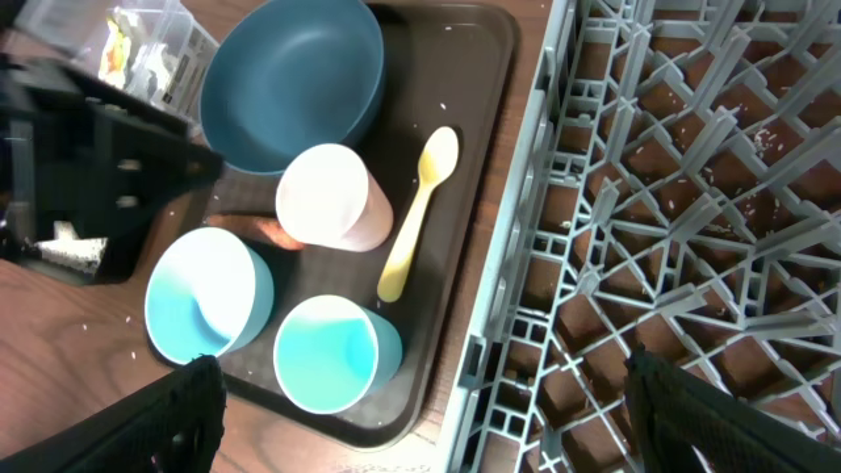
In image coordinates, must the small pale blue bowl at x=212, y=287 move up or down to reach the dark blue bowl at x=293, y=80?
up
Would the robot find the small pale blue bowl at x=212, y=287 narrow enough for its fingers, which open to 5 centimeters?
no
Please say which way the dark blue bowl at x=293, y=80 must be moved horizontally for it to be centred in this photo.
right
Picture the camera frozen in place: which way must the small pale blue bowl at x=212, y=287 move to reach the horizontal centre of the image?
right
